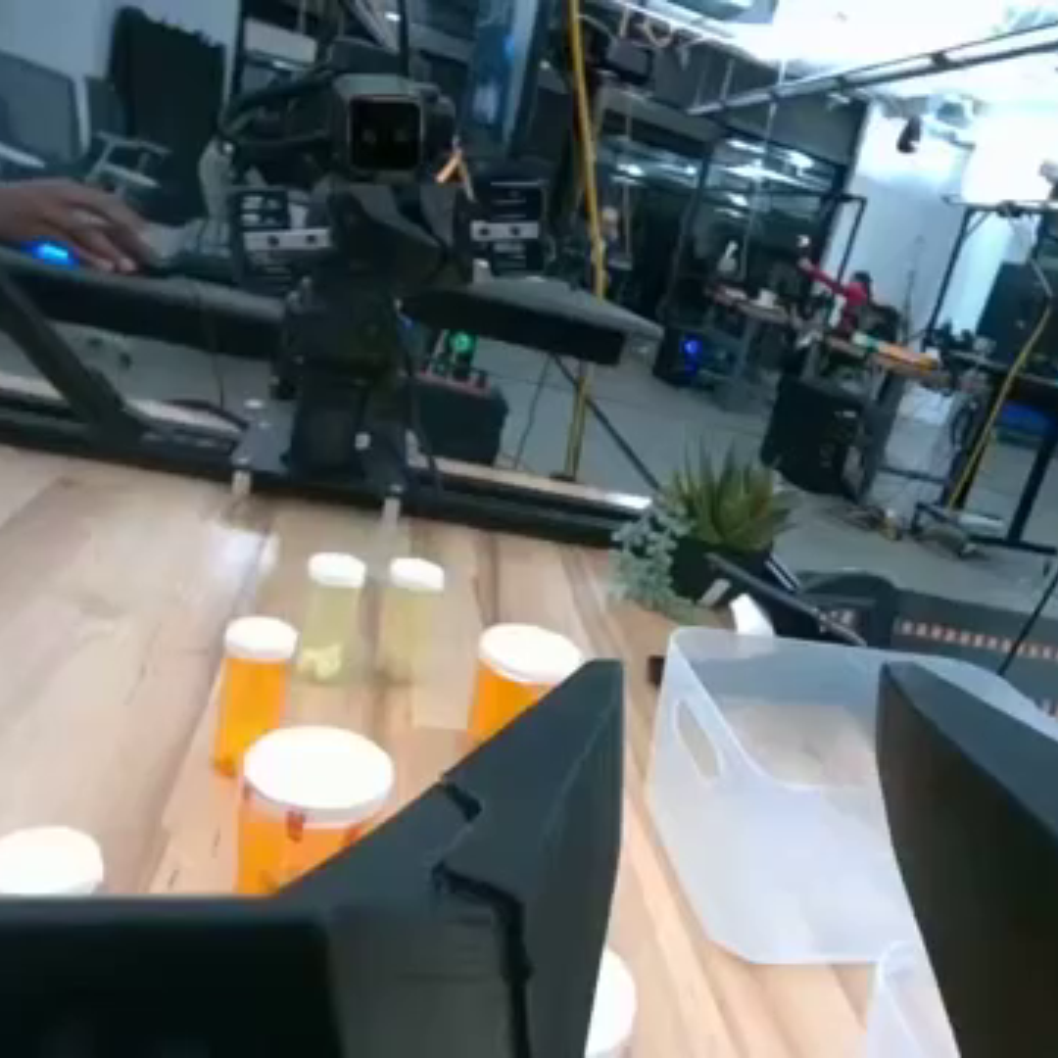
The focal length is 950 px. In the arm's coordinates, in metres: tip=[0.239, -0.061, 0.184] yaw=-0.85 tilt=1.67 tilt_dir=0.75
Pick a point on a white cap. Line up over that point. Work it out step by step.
White cap: at (42, 862)
Going straight down, the gripper lands: below the picture
Error right in the picture ≈ -0.138 m
Error up in the picture ≈ 0.108 m
Picture right, in the arm's axes = (cos(yaw), sin(yaw)) = (cos(-0.85), sin(-0.85)) = (0.660, -0.751)
Picture up, in the arm's axes = (-sin(yaw), cos(yaw)) = (0.751, 0.660)
Move = error right × picture right + error up × picture up = -0.138 × (0.660, -0.751) + 0.108 × (0.751, 0.660) = (-0.010, 0.175) m
New position = tip + move = (0.239, -0.061) + (-0.010, 0.175) = (0.229, 0.114) m
Distance to move = √((-0.010)² + 0.175²) = 0.175 m
Lined up before moving (within 0.02 m)? 0.175 ≥ 0.02, so no
